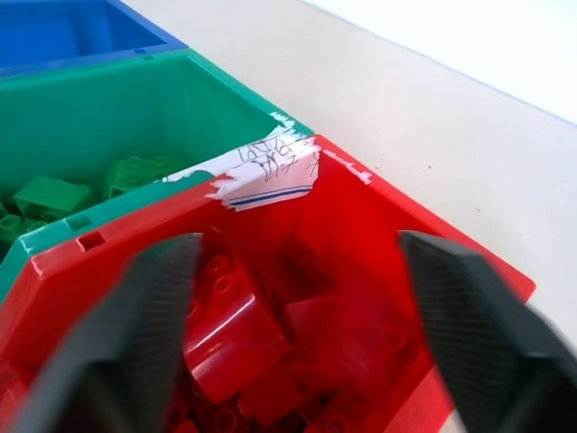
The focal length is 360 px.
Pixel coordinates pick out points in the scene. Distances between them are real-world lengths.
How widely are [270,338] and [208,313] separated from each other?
0.025 m

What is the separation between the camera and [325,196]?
0.184m

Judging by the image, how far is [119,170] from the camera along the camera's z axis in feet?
0.742

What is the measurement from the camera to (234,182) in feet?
0.492

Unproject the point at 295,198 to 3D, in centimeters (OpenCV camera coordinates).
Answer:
(0.6, -0.8, 18.2)

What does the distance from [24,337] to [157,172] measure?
5.19 inches

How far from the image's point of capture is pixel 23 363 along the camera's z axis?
0.119 metres

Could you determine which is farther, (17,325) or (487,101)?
(487,101)

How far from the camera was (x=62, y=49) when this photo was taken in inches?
11.35

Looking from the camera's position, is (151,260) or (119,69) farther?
(119,69)

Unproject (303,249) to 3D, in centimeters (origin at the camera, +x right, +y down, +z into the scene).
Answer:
(1.1, 1.9, 20.3)

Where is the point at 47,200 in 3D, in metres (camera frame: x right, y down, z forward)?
(-0.131, -0.008, 0.195)

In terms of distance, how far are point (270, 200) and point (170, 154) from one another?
124 millimetres

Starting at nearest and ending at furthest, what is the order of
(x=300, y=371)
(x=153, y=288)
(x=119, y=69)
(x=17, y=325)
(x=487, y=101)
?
(x=153, y=288), (x=17, y=325), (x=300, y=371), (x=119, y=69), (x=487, y=101)

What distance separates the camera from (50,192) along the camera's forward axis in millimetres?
199

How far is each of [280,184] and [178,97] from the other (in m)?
0.120

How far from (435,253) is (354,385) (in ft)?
0.299

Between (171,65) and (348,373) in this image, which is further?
(171,65)

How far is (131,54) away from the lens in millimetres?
219

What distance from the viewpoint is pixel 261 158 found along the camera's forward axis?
16.3 centimetres

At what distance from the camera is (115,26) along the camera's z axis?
29.3cm

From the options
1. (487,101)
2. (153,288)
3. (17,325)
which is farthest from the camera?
(487,101)

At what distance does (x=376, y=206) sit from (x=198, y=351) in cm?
9.8
